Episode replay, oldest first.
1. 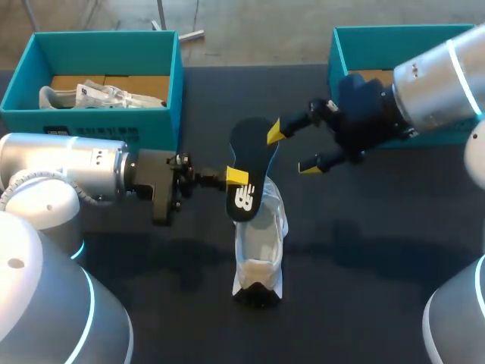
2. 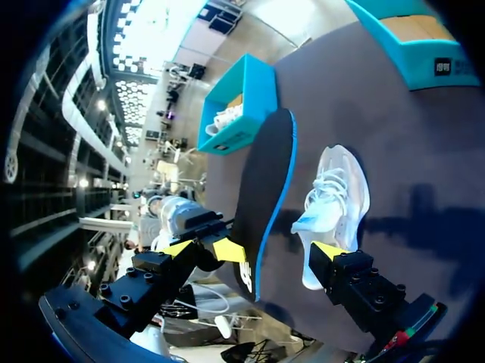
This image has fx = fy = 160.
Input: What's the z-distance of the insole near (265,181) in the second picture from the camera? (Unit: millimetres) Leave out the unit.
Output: 156
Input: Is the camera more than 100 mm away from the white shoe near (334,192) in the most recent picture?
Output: yes
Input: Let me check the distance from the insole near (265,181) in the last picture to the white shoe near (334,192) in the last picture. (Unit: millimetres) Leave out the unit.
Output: 149
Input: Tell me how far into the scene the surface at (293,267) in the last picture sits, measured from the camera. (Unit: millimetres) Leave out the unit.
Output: 394
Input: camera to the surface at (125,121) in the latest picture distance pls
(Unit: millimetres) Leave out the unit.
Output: 4836
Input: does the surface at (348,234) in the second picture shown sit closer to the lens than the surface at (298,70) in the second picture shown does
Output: yes
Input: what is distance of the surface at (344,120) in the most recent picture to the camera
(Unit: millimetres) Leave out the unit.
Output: 312
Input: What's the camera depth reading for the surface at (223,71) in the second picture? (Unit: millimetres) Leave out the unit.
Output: 3136
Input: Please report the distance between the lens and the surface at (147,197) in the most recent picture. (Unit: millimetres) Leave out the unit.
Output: 2740
